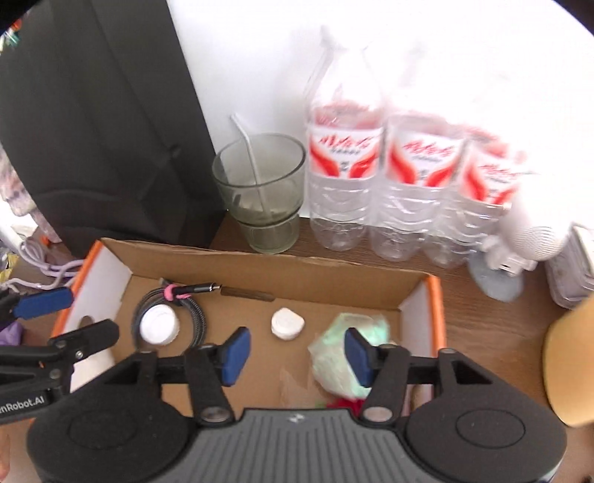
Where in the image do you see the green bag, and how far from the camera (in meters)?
[334, 357], 0.202 meters

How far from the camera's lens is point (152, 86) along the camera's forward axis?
0.524 feet

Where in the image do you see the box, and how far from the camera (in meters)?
(260, 268), 0.227 meters

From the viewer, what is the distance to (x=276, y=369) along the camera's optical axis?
23.4 centimetres

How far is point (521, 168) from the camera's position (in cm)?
15.7

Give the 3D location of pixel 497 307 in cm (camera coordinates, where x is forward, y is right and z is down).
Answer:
(24.7, 22.2, 4.4)

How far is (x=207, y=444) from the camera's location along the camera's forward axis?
4.5cm

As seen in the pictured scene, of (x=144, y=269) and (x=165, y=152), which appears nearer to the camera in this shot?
(x=165, y=152)

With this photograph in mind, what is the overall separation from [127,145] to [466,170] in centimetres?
25.5

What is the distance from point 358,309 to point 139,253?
0.224m

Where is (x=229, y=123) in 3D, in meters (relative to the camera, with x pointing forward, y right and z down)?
(0.246, -0.069, -0.146)

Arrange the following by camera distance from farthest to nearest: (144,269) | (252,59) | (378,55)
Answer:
(144,269)
(252,59)
(378,55)

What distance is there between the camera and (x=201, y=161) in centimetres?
25.9

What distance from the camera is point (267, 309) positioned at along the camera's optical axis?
264mm

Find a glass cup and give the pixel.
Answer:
(260, 193)

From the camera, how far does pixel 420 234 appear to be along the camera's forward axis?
24.7 centimetres

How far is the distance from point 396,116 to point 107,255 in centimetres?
30.7

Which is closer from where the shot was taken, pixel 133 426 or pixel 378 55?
pixel 133 426

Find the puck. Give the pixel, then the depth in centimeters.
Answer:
[160, 327], 24.4 centimeters

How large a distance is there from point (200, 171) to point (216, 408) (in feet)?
0.840

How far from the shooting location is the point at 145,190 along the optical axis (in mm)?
190
